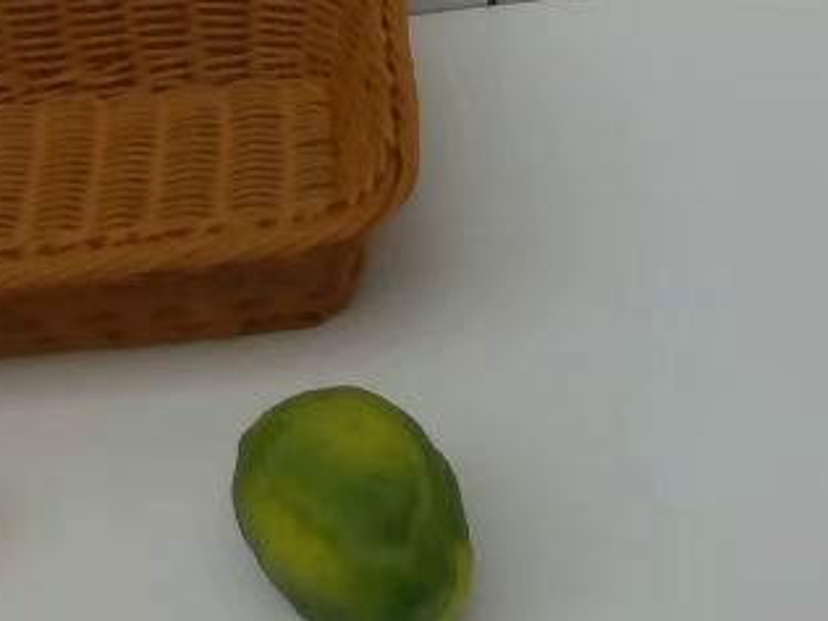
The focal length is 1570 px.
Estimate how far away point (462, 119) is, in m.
0.62
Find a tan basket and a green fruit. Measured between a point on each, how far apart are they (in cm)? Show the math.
Tan basket: at (11, 310), depth ≈ 52.1 cm
Green fruit: at (352, 517), depth ≈ 42.3 cm
Gap across the image ≈ 13.1 cm
Depth gap = 52.1 - 42.3 = 9.8 cm
Straight-line distance = √(gap across the image² + depth gap²) = √(13.1² + 9.8²) = 16.4 cm
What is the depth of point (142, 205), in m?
0.59
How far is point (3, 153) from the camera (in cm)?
62.2
